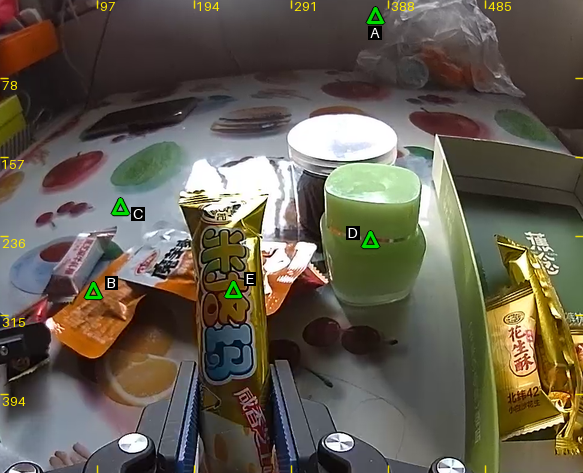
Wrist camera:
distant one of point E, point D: point D
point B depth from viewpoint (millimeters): 216
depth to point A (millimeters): 534
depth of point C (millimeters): 304
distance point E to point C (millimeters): 234
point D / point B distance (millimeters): 176
